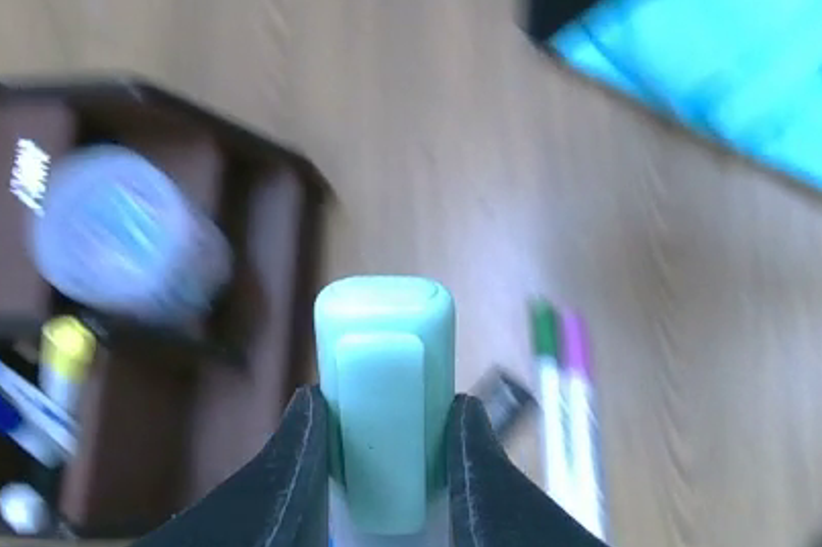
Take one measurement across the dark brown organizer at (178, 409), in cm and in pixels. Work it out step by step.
Real span: about 18.1 cm
Edges: (75, 534), (158, 88)
Apparent span = sqrt((158 - 75)^2 + (534 - 88)^2) = 454 px
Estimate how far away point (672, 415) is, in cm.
38.3
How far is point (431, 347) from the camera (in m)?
0.13
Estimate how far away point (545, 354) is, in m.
0.39
